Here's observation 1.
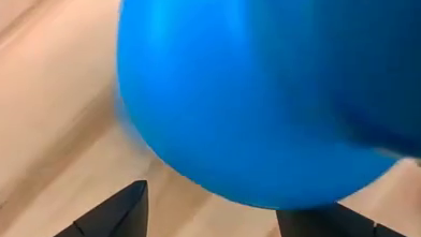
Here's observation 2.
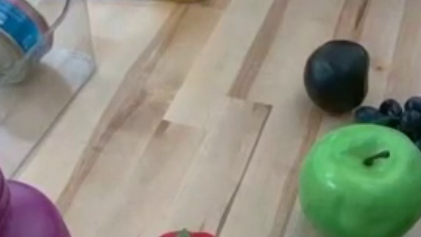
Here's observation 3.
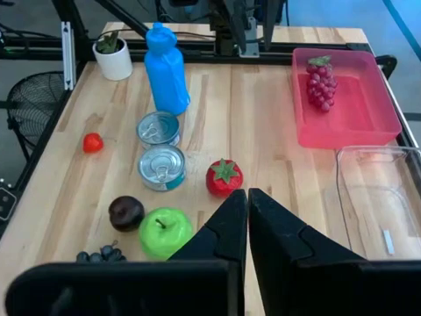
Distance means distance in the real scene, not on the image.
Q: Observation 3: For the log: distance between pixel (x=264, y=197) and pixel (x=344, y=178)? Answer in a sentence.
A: As the crow flies, pixel (x=264, y=197) to pixel (x=344, y=178) is 49.2 cm.
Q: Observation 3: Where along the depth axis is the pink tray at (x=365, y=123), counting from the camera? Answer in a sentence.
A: Looking through the camera, the pink tray at (x=365, y=123) is about 60.3 cm away.
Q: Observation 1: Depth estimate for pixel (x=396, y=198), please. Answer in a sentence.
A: Seen from the camera, pixel (x=396, y=198) lies at a depth of 24.5 cm.
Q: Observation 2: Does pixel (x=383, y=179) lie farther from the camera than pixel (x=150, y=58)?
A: no
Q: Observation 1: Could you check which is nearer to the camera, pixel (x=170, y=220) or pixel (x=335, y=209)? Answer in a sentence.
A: Of pixel (x=170, y=220) and pixel (x=335, y=209), the lower depth value goes to pixel (x=335, y=209).
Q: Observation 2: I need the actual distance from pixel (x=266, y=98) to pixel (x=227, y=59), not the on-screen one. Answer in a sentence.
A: The estimated distance from pixel (x=227, y=59) to pixel (x=266, y=98) is 6.6 cm.
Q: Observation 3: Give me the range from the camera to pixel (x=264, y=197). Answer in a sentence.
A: Pixel (x=264, y=197) lies at roughly 9.6 cm from the camera.
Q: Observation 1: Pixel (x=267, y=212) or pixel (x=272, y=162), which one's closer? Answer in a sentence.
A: In the depth comparison of pixel (x=272, y=162) and pixel (x=267, y=212), the closer one is pixel (x=272, y=162).
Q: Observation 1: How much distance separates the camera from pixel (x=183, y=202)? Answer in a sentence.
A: Pixel (x=183, y=202) is at a depth of 19.9 cm.
